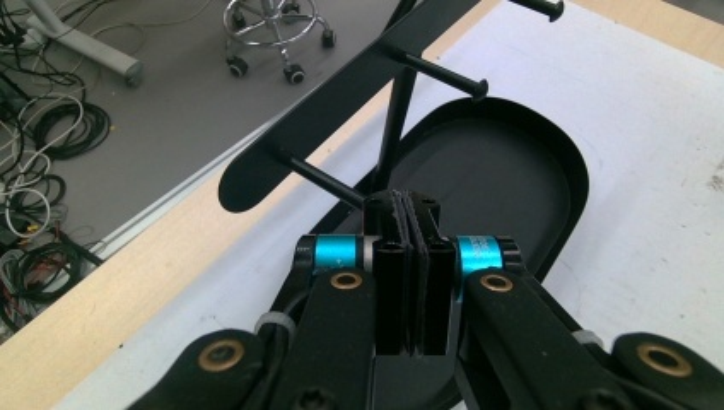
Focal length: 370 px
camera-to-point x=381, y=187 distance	12.3 in
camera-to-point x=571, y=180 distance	13.0 in
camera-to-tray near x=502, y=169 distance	13.5 in
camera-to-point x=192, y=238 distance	12.9 in
